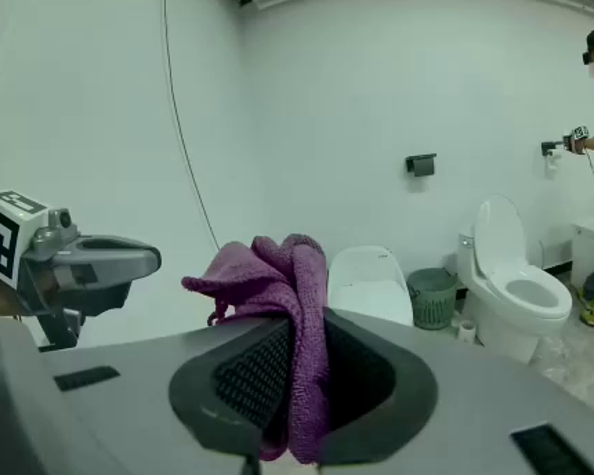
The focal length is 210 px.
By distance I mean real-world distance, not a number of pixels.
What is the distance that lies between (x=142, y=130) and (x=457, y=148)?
5.769 ft

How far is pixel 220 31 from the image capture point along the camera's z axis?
97.6 cm

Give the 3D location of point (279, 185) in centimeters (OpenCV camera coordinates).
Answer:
(-13.1, -38.4, 151.8)

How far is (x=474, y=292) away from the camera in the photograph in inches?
38.18

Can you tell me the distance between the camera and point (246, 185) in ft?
4.34

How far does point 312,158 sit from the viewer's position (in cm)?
139.2

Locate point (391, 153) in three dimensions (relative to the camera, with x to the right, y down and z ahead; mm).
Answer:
(636, -547, 1241)

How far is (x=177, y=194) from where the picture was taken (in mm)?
805

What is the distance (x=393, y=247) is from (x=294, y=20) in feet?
6.27

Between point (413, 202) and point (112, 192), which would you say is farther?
point (413, 202)

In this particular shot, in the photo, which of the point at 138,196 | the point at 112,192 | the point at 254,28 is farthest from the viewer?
the point at 254,28

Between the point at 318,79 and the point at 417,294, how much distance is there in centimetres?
159.5

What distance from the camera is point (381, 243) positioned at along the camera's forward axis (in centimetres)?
143.8

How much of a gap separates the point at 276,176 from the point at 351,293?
3.179 feet

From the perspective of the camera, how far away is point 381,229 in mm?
1409

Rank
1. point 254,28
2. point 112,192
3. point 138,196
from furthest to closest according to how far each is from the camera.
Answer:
point 254,28 > point 138,196 > point 112,192

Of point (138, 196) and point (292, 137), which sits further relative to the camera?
point (292, 137)

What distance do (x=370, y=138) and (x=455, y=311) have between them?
1.37m

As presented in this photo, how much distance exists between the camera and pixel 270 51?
1.22 meters

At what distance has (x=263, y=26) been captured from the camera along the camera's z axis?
1163mm

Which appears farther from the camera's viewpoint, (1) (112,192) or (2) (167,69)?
(2) (167,69)

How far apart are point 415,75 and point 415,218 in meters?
1.01

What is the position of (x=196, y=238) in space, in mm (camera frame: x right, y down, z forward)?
(-452, 11, 904)
